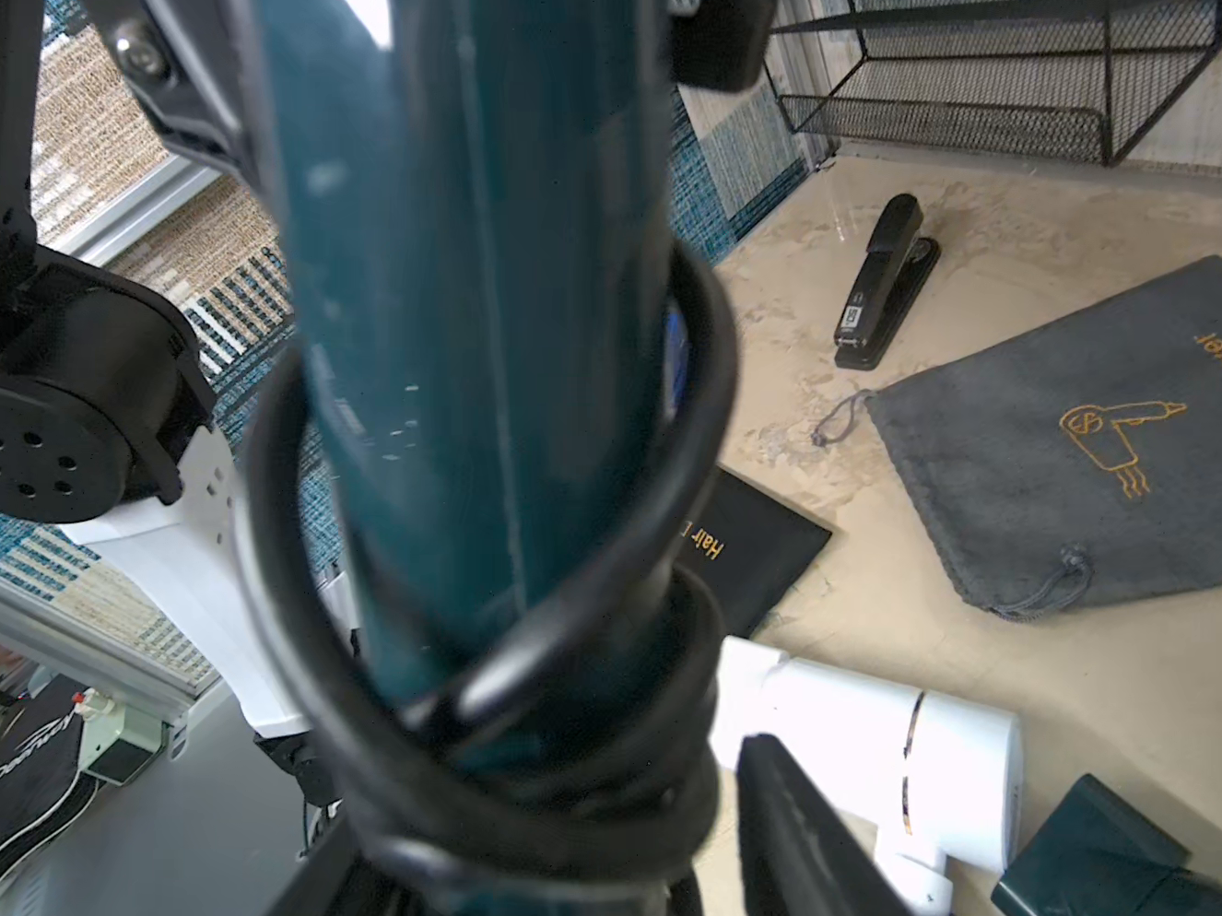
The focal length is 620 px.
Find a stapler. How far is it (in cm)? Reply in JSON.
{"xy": [900, 261], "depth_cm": 55.7}
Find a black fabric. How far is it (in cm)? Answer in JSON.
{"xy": [1170, 445], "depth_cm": 38.5}
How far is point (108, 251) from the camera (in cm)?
52.9
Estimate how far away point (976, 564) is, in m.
0.389
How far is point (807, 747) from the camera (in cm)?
33.8
